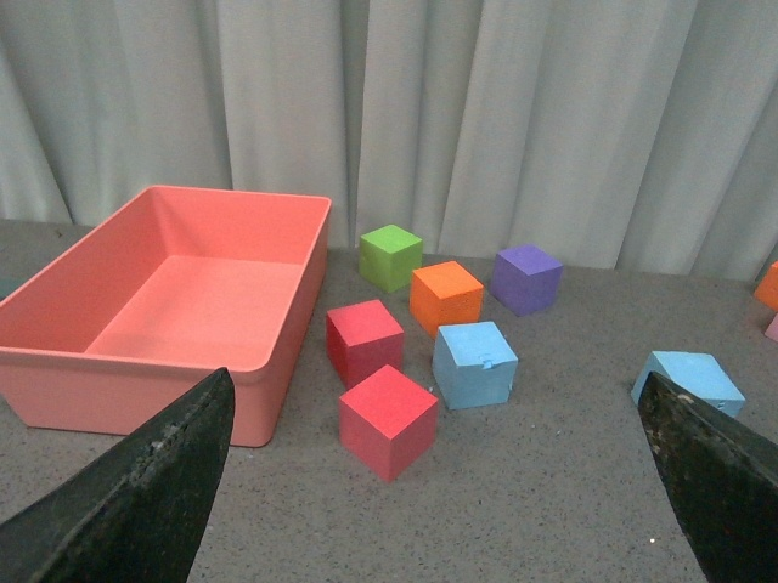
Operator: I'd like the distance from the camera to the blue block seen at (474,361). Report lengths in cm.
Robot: It's 44.0 centimeters away.
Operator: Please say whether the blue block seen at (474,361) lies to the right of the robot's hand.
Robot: yes
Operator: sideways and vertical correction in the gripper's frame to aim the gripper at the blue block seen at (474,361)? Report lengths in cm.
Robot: You'd move 7.0 centimeters to the right and 20.0 centimeters down.
